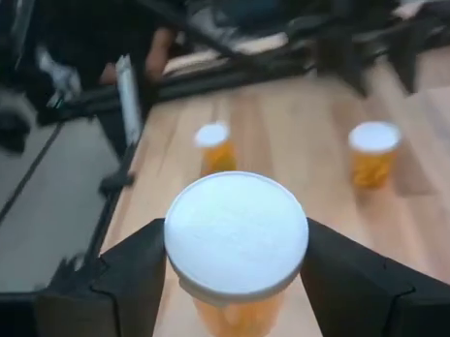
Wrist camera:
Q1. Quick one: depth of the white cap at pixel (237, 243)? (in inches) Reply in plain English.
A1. The depth of the white cap at pixel (237, 243) is 3.6 in.

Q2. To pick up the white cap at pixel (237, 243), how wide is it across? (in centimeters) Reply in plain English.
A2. The white cap at pixel (237, 243) is approximately 4.3 cm in width.

